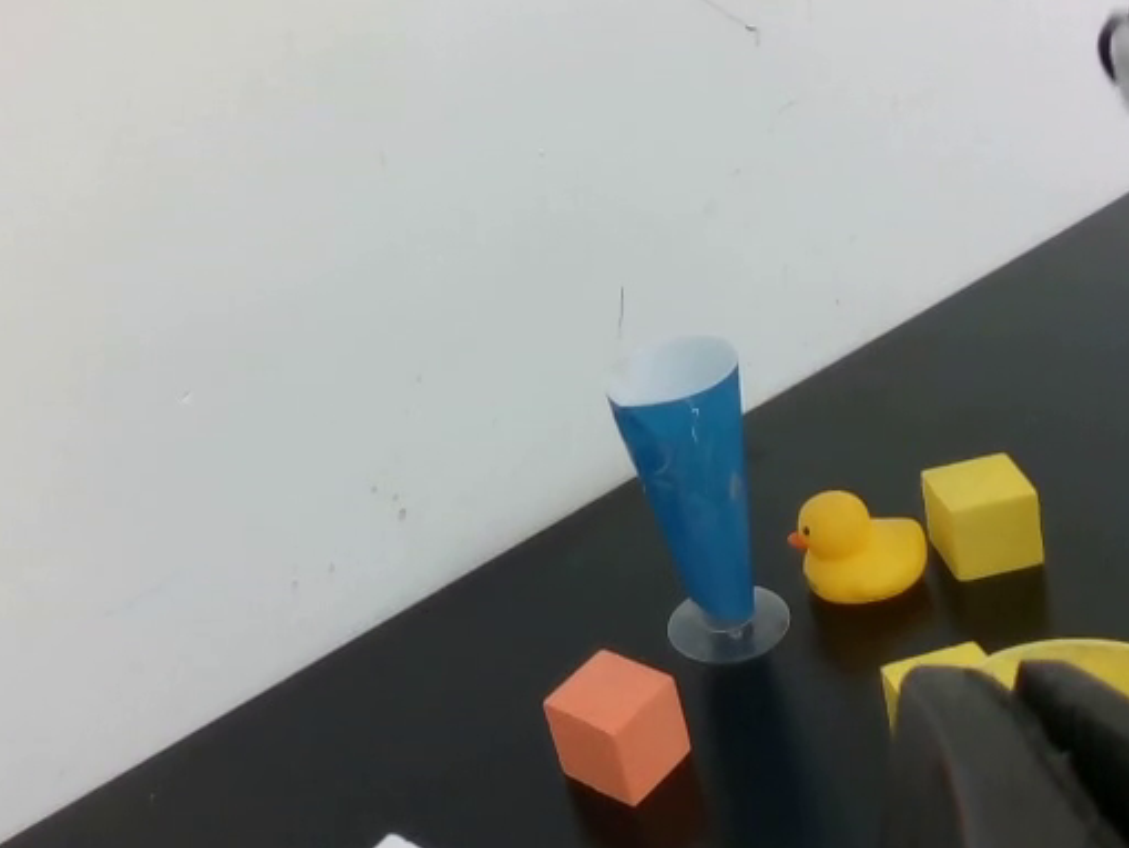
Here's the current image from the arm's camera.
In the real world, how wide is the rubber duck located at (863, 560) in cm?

5.4

